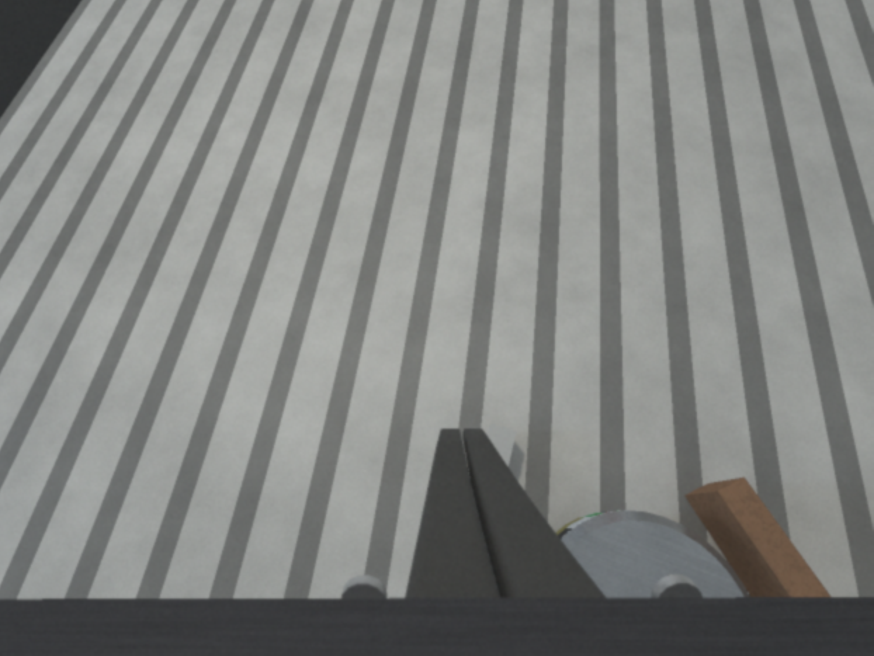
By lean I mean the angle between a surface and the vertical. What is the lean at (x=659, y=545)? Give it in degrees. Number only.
90
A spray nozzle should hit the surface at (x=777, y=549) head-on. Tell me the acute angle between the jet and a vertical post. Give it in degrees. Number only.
0
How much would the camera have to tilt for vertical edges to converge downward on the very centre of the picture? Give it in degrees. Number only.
24
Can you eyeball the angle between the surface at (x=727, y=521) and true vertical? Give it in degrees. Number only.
0
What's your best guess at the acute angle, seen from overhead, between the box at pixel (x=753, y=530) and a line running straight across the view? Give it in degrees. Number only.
65
